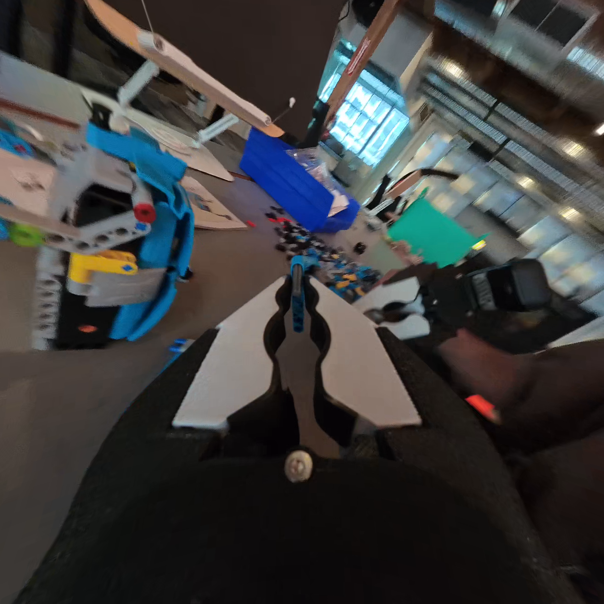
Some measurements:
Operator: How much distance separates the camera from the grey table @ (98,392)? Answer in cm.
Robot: Around 14.6 cm.
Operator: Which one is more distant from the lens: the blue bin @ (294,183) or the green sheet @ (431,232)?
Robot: The green sheet, I'd say.
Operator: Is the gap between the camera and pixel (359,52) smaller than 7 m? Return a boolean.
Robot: true
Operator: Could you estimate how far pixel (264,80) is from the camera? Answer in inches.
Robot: It's about 17.2 in away.
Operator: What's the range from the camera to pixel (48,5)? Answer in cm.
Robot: Pixel (48,5) sits about 206.3 cm away.
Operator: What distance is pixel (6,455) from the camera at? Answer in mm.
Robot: 111 mm.
